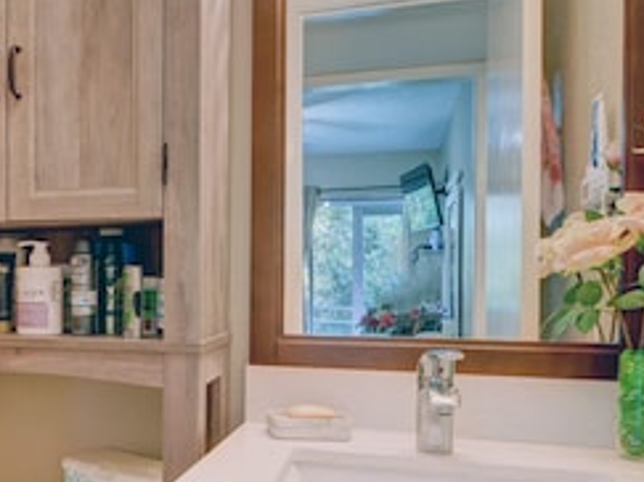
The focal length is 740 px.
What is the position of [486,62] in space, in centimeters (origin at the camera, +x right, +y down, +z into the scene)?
(29, -35, 157)

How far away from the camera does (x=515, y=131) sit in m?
1.56

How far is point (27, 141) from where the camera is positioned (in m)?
1.36

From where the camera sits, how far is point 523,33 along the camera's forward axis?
61.3 inches

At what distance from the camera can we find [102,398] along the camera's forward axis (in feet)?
5.36

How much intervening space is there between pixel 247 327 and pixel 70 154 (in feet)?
1.71

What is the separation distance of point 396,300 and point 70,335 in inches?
25.7

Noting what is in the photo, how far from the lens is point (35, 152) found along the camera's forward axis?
53.7 inches

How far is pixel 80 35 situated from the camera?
4.46ft

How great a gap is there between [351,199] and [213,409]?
0.51 m

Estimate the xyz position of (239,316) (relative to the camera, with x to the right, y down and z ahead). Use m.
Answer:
(-0.18, 0.16, 1.58)

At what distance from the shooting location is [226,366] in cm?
158

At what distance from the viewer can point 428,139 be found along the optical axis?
157cm

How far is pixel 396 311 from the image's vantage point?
5.08ft

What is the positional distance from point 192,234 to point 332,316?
1.25 feet

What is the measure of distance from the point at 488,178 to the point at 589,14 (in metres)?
0.34

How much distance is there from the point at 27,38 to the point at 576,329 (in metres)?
1.16

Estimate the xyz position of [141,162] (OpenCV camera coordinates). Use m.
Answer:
(-0.34, -0.15, 1.34)
